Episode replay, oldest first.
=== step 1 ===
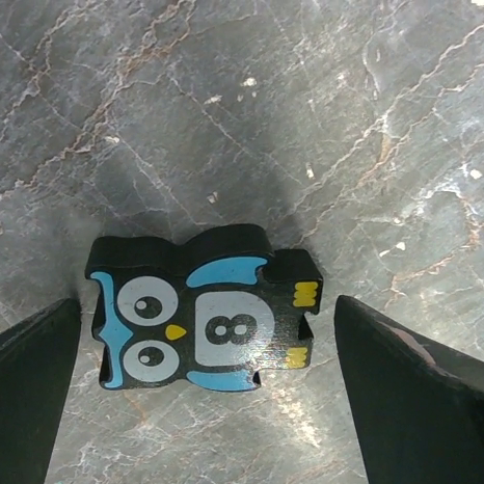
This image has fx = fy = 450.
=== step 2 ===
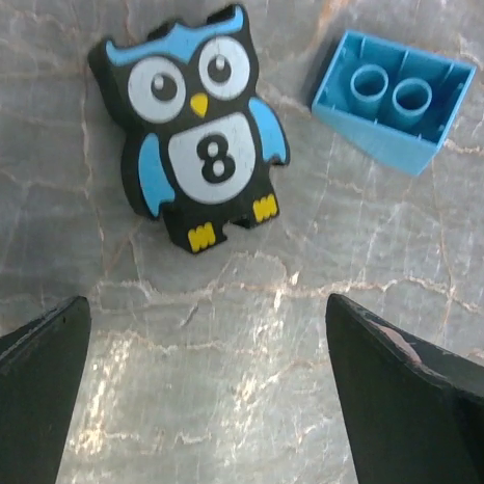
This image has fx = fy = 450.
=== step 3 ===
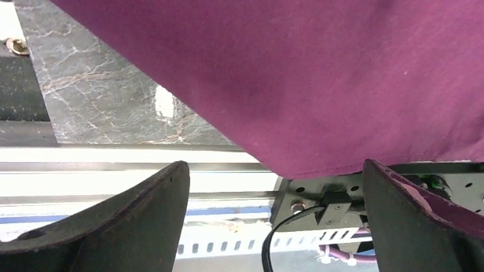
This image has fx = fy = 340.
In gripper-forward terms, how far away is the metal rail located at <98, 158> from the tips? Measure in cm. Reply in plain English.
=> The metal rail located at <98, 158> is 2.2 centimetres ahead.
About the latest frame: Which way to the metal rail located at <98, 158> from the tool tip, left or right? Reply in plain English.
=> Left.
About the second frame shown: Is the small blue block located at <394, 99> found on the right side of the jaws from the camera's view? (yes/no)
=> yes
